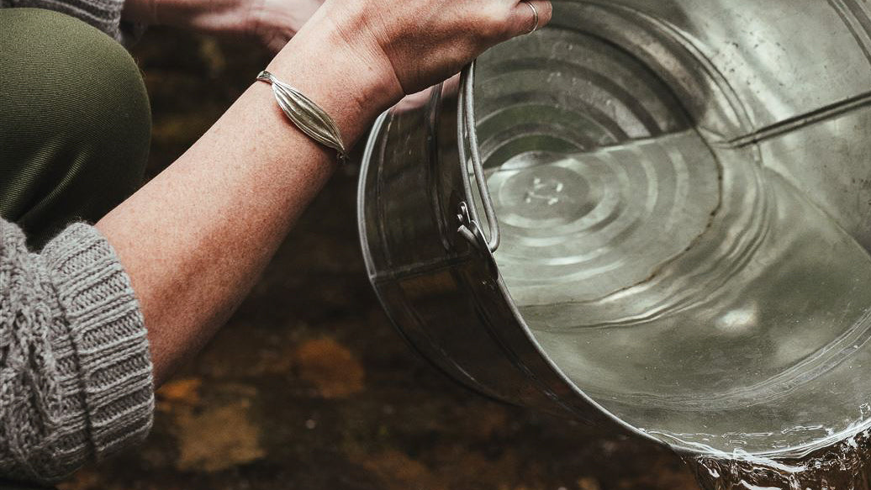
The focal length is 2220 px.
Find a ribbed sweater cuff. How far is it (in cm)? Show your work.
Location: (97, 348)
Edge pixels: (84, 224), (109, 451)
Span in the image = √((109 − 84)² + (451 − 224)²) = 228 px
True span ≈ 9.5 cm
Depth = focal length × true span ÷ span in the image = 2220 × 9.5 ÷ 228 = 92.5 cm
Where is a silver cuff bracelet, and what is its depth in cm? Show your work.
Location: (305, 114)
Edge pixels: (261, 72), (345, 152)
Span in the image = √((345 − 261)² + (152 − 72)²) = 116 px
True span ≈ 4.9 cm
Depth = focal length × true span ÷ span in the image = 2220 × 4.9 ÷ 116 = 93.8 cm
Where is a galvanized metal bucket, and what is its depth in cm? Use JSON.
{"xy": [704, 168], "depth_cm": 122.6}
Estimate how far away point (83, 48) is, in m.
1.057
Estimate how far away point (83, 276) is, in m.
0.922
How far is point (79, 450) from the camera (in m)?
0.945
